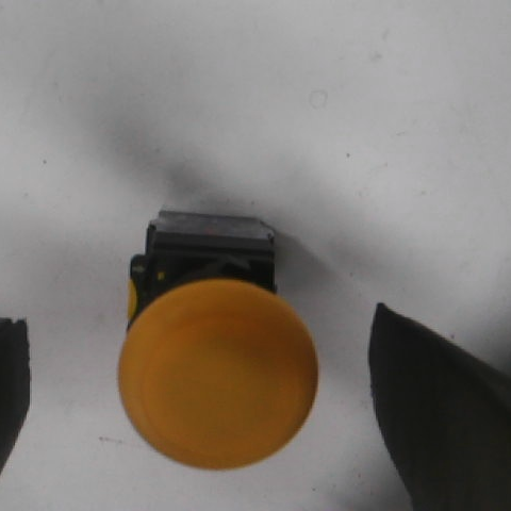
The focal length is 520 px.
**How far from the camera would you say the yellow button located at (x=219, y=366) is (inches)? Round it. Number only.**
4

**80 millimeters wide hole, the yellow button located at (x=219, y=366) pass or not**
Yes.

